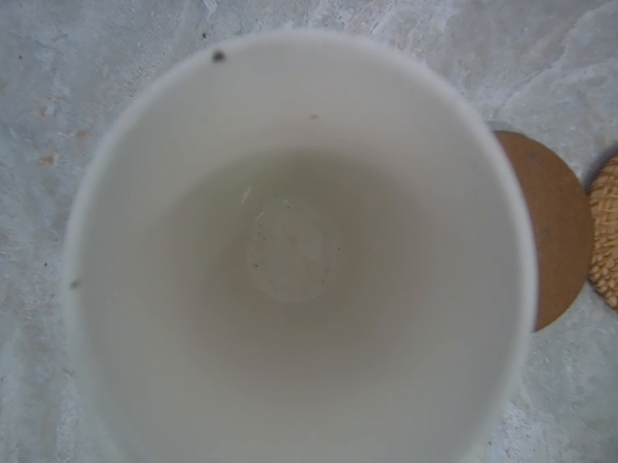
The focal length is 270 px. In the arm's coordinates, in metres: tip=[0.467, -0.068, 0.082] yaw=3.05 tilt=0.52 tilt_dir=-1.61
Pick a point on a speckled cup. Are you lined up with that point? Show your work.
Speckled cup: at (298, 291)
Going straight down, the gripper lands at: (292, 327)
Offset right in the image ≈ 0.004 m
Offset up in the image ≈ 0.021 m
Image right, in the arm's axes = (cos(yaw), sin(yaw)) = (cos(3.05), sin(3.05)) = (-0.996, 0.091)
Image up, in the arm's axes = (-sin(yaw), cos(yaw)) = (-0.091, -0.996)
Move = offset right * image right + offset up * image up = 0.004 * (-0.996, 0.091) + 0.021 * (-0.091, -0.996) = (-0.006, -0.021) m
Target = tip + move = (0.467, -0.068) + (-0.006, -0.021) = (0.461, -0.089) m
Length of the move = sqrt((-0.006)^2 + (-0.021)^2) = 0.022 m
Lined up (within 0.02 m)? 0.022 >= 0.02, so no
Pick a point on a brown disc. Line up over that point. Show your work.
Brown disc: at (553, 190)
Going straight down, the gripper lands at: (292, 327)
Offset right in the image ≈ 0.148 m
Offset up in the image ≈ 0.075 m
Image right, in the arm's axes = (cos(yaw), sin(yaw)) = (cos(3.05), sin(3.05)) = (-0.996, 0.091)
Image up, in the arm's axes = (-sin(yaw), cos(yaw)) = (-0.091, -0.996)
Move = offset right * image right + offset up * image up = 0.148 * (-0.996, 0.091) + 0.075 * (-0.091, -0.996) = (-0.154, -0.061) m
Target = tip + move = (0.467, -0.068) + (-0.154, -0.061) = (0.313, -0.129) m
Length of the move = sqrt((-0.154)^2 + (-0.061)^2) = 0.166 m
Lined up before the move (within 0.02 m)? 0.166 >= 0.02, so no
